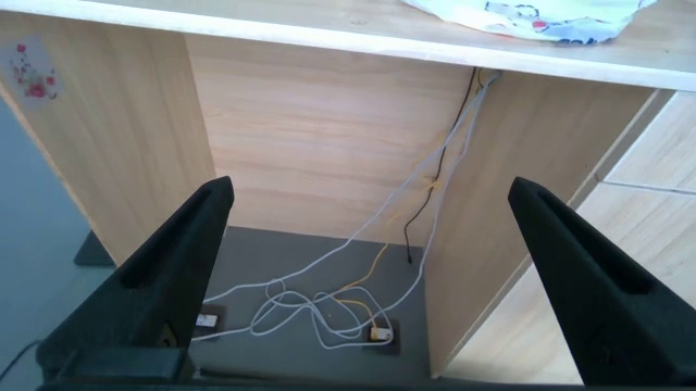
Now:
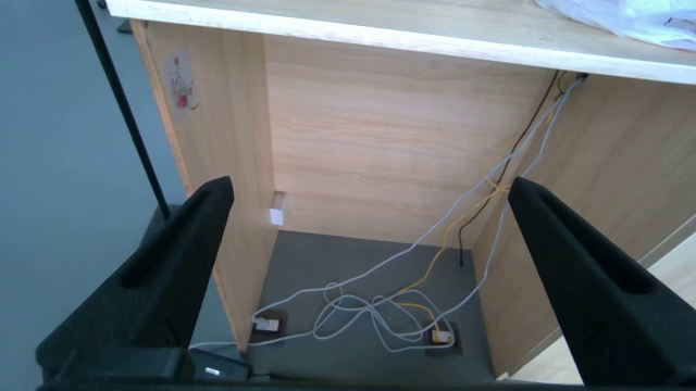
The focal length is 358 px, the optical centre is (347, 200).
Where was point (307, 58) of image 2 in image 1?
[228, 52]
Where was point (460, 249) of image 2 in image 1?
[407, 245]
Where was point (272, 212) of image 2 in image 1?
hidden
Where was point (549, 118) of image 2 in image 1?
[474, 113]
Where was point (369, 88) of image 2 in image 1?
[293, 83]
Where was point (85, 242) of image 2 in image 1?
[34, 236]
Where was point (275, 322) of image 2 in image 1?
[213, 317]
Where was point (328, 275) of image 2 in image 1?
[273, 271]
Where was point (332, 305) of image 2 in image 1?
[272, 301]
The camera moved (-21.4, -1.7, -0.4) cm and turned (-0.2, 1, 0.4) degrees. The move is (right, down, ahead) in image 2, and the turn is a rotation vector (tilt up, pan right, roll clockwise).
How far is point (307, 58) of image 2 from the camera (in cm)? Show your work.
Match in image 1: (228, 52)
Lens distortion: small
Corrected for the turn = (228, 52) rotated by (0.2, -1, -0.4) degrees = (220, 51)
Disparity in x = 220 − 307 = -87 px
Pixels from centre = 220 − 347 = -127 px
Depth = (focal length × move right − pixels from centre × move ahead) / disparity = (358 × (-21.4) − (-127) × (-0.4)) / (-87) = (-7661.2 − 50.8) / (-87) = -7712 / (-87) = 88.6 cm
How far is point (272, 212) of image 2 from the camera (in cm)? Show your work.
Match in image 1: hidden, so can't triangulate
Depth ≈ 117.2 cm
